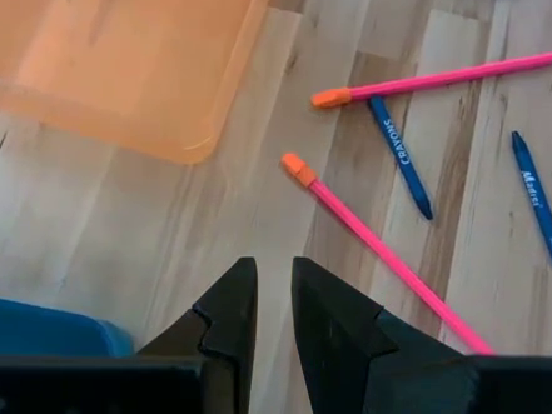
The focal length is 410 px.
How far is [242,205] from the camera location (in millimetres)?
252

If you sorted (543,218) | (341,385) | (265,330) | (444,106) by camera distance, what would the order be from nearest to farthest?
(341,385) < (265,330) < (543,218) < (444,106)

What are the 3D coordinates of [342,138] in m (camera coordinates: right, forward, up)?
(0.042, 0.267, 0.045)

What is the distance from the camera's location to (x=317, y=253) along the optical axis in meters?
0.247

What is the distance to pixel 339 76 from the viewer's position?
10.97 inches

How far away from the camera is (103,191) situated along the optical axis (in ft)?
0.814

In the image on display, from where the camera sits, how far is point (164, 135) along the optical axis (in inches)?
10.21

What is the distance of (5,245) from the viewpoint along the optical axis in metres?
0.236

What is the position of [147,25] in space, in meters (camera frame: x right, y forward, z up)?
(-0.091, 0.278, 0.128)

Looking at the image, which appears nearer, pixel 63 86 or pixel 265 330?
pixel 265 330

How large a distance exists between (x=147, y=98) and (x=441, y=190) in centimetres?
19.9

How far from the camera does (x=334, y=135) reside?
267 mm

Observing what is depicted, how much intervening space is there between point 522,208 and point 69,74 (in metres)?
0.307

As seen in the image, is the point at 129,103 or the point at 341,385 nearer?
the point at 341,385

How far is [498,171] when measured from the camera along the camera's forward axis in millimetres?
267

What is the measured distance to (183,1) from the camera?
0.285 meters

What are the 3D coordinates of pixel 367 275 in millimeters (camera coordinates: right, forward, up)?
(53, 245, -41)

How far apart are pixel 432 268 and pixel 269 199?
10.5 centimetres

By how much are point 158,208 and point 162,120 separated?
0.195 feet

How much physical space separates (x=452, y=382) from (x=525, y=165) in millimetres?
264

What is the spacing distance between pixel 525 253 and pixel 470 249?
0.033m

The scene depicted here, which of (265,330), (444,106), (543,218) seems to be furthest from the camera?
(444,106)

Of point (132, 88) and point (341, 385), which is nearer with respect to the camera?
point (341, 385)
